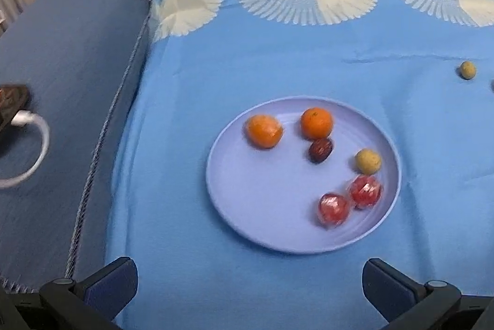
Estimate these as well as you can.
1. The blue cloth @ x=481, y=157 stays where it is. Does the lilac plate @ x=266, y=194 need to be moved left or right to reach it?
right
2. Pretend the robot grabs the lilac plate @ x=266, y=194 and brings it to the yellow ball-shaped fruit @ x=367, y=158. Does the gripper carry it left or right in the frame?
right
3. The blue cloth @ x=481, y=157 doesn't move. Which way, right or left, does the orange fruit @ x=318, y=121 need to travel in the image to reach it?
right
